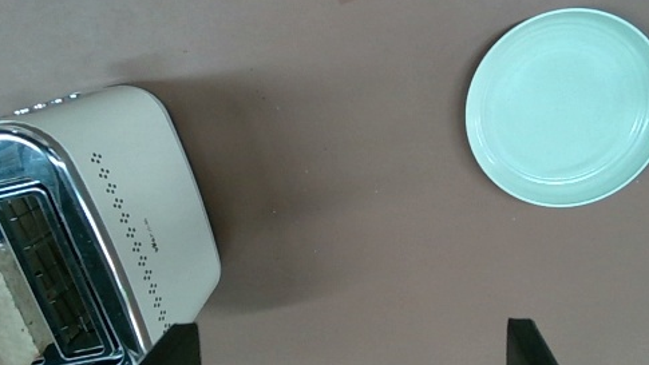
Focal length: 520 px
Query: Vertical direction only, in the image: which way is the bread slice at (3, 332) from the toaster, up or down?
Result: down
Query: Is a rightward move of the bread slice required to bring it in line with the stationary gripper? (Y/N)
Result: Y
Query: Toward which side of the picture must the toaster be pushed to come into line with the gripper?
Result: right
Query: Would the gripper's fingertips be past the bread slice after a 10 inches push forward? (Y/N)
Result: Y
